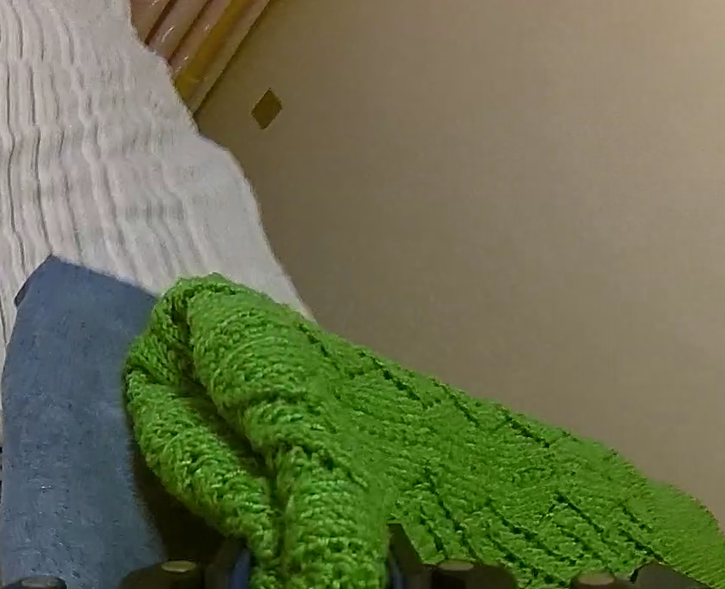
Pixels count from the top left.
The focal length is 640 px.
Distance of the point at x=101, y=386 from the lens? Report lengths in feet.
0.7 feet

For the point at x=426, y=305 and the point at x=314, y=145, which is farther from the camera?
the point at x=314, y=145

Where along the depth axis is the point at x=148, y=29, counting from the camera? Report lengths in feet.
5.1 feet

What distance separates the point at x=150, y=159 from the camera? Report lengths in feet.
1.6 feet

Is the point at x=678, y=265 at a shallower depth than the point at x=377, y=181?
yes

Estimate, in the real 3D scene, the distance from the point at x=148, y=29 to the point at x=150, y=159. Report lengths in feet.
4.2 feet

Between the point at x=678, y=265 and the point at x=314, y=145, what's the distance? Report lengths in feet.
3.1 feet

